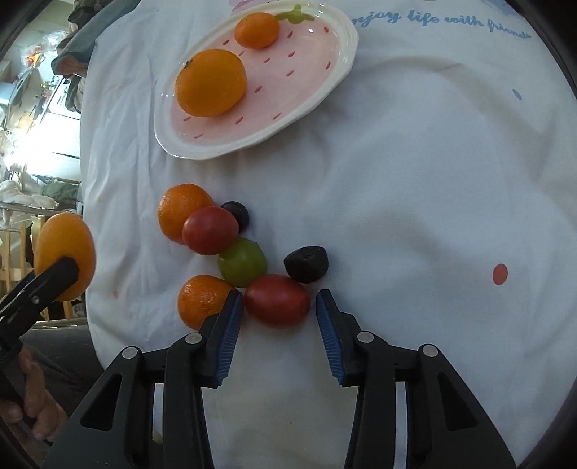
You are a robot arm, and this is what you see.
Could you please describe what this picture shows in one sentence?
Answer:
Black gripper fingers reach toward a cluster of small round red, orange, green and black items on a white cloth, with a dish holding two orange items nearby.
Is point (227,158) set back farther from the camera than point (283,399)? Reply YES or NO.
Answer:
YES
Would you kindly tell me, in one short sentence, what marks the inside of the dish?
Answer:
It has small red marks scattered over a pink background.
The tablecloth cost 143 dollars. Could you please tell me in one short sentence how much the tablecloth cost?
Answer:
The tablecloth cost 143 dollars.
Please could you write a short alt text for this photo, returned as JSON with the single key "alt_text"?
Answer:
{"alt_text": "Black robotic gripper above colorful round items on a white cloth, beside a dish"}
Would you say point (109,341) sits under 13 cm away from the camera? Reply YES or NO.
Answer:
NO
